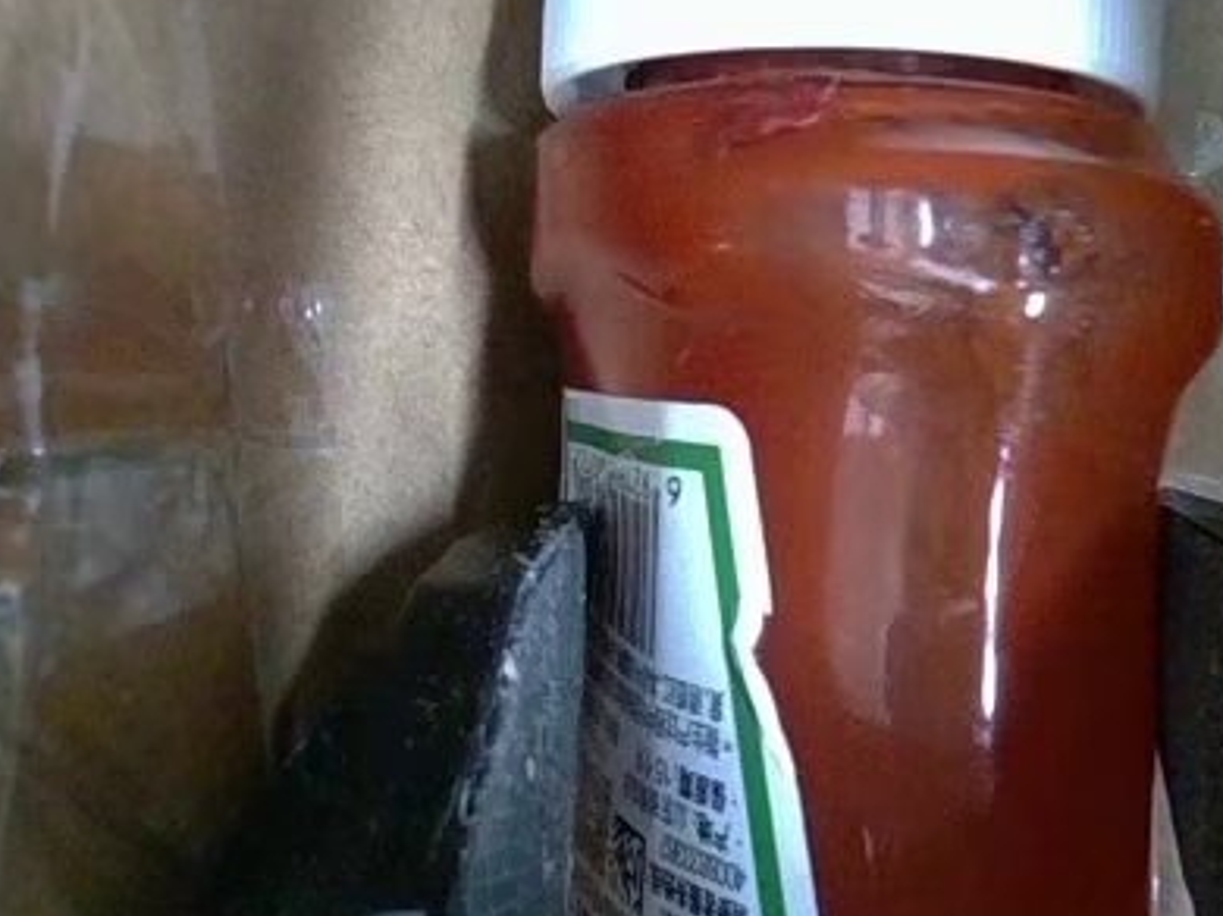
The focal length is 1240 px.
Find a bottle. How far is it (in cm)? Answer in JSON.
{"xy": [879, 268], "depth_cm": 7.7}
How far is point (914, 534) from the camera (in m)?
0.080
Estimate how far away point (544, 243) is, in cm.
9.1
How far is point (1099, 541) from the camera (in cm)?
8.3
